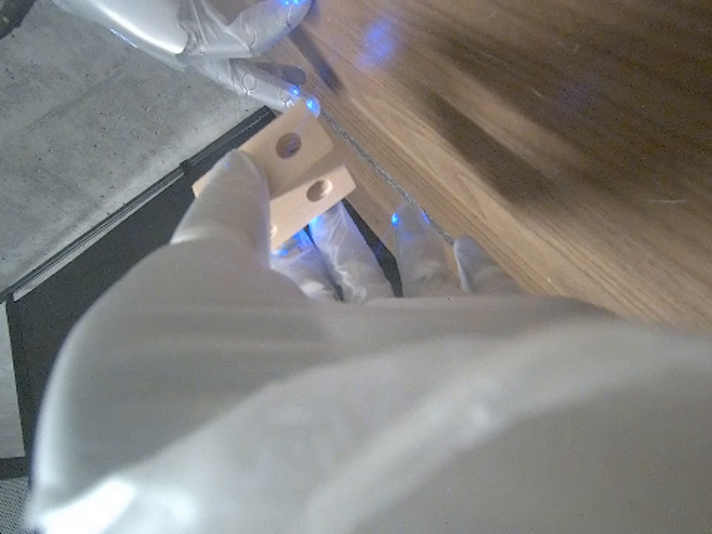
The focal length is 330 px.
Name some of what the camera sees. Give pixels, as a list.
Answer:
- block (294, 169)

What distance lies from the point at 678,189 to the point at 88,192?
108.8 cm

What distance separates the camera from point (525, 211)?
7.66 inches

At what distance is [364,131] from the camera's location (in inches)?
14.05

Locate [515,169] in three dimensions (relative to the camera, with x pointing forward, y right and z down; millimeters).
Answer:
(182, 90, -50)

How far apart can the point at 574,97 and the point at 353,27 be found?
0.18 meters

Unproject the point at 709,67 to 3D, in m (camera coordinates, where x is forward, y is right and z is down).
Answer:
(0.087, 0.097, -0.050)

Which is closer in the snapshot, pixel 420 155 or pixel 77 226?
pixel 420 155

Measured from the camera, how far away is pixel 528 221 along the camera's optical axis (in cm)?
19.8

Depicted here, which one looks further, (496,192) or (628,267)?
(496,192)

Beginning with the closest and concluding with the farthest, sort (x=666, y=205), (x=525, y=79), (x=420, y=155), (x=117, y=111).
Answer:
(x=666, y=205), (x=525, y=79), (x=420, y=155), (x=117, y=111)

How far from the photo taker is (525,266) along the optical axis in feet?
0.76

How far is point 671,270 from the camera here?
0.435 ft

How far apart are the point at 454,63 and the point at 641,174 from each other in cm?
10.2

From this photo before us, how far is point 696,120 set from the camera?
0.10m

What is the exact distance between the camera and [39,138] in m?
0.74

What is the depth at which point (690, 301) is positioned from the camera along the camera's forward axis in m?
0.13

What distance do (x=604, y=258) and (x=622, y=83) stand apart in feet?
0.27
